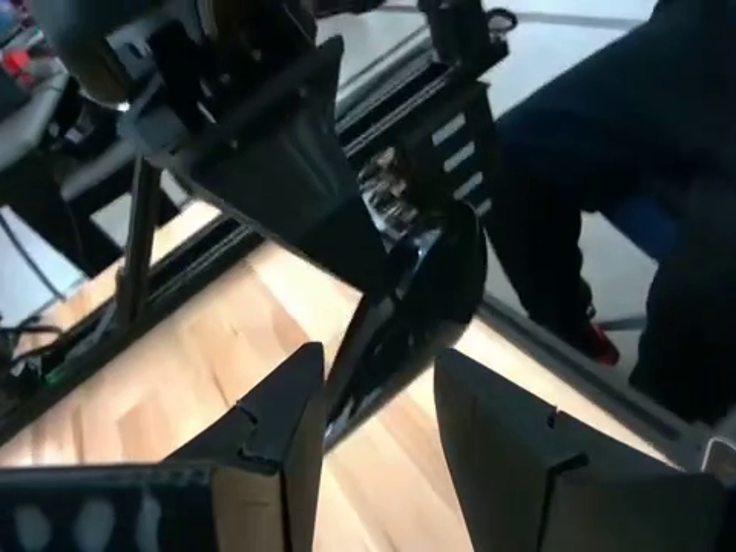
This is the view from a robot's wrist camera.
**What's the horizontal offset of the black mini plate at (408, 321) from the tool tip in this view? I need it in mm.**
Right: 12 mm.

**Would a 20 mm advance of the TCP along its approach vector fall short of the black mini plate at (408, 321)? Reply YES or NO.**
YES.

